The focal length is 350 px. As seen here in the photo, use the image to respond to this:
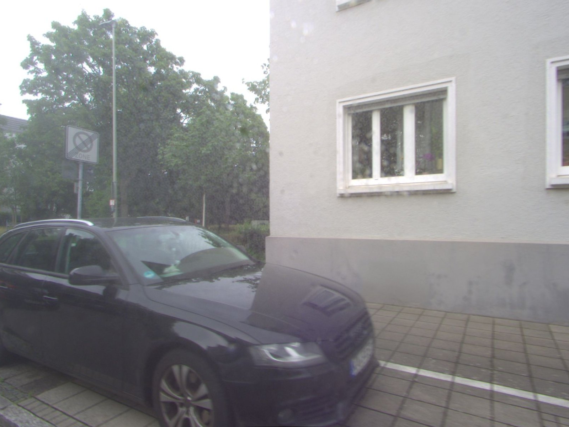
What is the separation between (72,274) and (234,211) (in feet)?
131

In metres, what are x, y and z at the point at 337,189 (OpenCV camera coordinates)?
(0.92, -0.40, 6.05)

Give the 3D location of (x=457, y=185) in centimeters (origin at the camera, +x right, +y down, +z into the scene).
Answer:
(254, -40, 512)

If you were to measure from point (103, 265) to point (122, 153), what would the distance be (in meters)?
22.6

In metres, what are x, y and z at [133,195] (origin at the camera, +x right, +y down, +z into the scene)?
(-12.23, -1.42, 28.30)

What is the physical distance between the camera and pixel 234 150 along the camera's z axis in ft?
49.8

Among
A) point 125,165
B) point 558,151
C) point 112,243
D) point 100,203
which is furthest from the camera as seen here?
point 100,203

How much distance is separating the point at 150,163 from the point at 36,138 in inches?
248

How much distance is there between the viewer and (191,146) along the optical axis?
14713 millimetres

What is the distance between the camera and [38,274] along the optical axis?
3.05 metres

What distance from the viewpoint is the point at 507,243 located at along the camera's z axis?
474 centimetres

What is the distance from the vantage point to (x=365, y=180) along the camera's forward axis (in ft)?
19.9

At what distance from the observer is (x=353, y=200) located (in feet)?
19.4

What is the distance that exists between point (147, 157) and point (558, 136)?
22837 mm

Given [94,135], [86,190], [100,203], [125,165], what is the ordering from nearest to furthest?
[94,135] → [125,165] → [100,203] → [86,190]

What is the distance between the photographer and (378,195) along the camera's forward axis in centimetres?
571

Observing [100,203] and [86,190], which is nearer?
[100,203]

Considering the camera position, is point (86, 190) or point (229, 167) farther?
point (86, 190)

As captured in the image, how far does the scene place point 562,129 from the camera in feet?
15.3

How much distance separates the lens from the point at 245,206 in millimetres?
43872

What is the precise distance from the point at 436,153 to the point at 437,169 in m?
0.41

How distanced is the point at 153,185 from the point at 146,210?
2.24m

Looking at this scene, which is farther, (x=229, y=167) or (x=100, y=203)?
(x=100, y=203)
